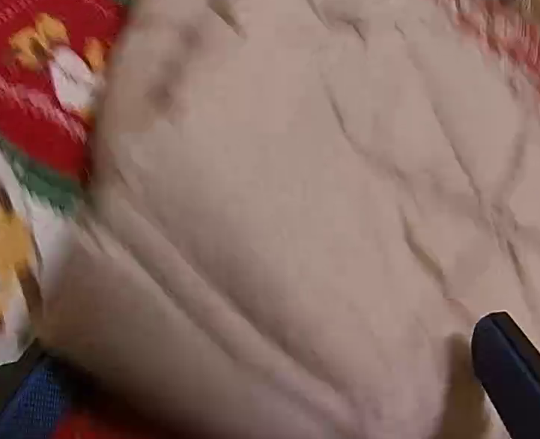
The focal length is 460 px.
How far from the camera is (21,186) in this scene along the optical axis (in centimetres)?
12.8

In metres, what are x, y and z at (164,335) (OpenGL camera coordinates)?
(-0.022, -0.024, -0.092)

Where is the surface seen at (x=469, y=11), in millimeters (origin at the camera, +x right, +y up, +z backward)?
(372, 380, -736)

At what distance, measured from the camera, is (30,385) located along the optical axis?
79 millimetres

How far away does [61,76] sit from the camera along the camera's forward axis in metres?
0.158

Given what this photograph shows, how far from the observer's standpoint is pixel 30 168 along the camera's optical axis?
133mm

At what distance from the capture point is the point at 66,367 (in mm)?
97

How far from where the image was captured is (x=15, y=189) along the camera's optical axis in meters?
0.127

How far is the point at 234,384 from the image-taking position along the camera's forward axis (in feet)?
0.302

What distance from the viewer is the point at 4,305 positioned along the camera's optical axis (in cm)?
10.8

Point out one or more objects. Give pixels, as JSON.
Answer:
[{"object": "jacket", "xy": [335, 175]}]
